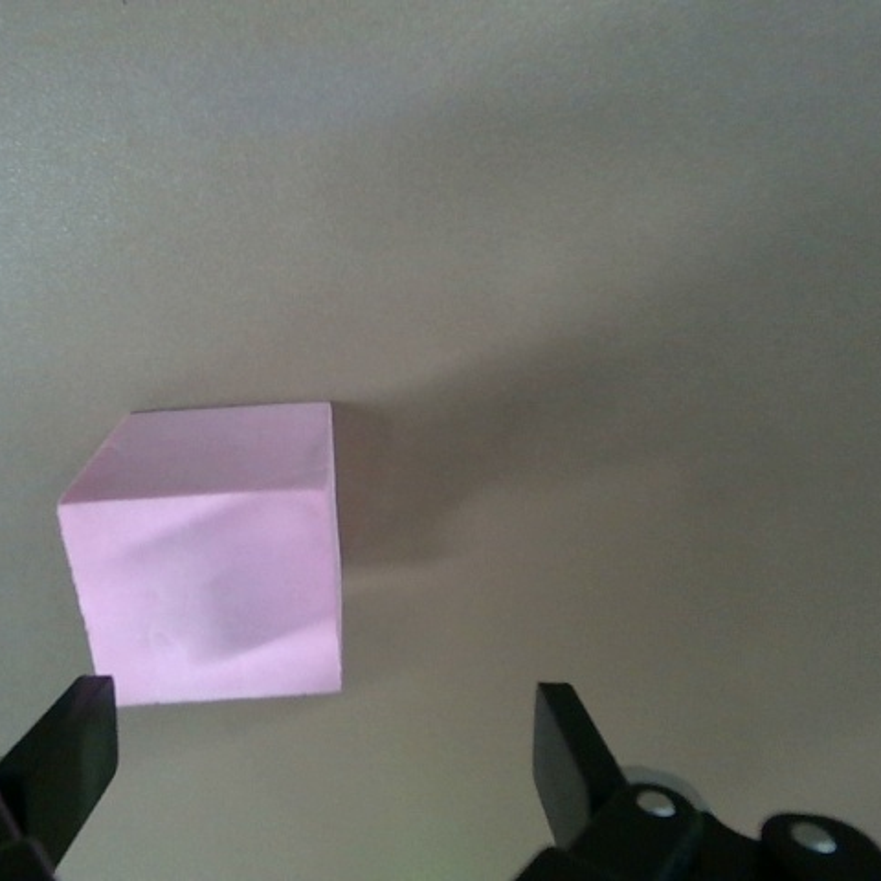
Edge to edge, the pink block at [206, 557] spans 6.2 cm.
The camera sees the pink block at [206, 557] at a depth of 16.3 cm.
